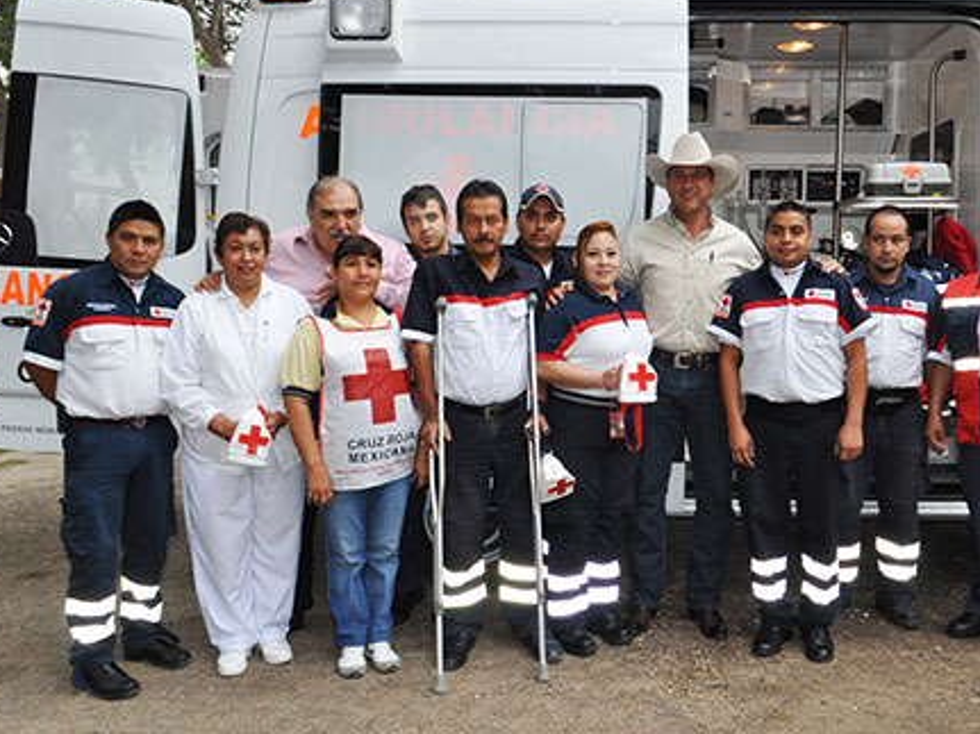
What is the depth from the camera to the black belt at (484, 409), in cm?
336.9
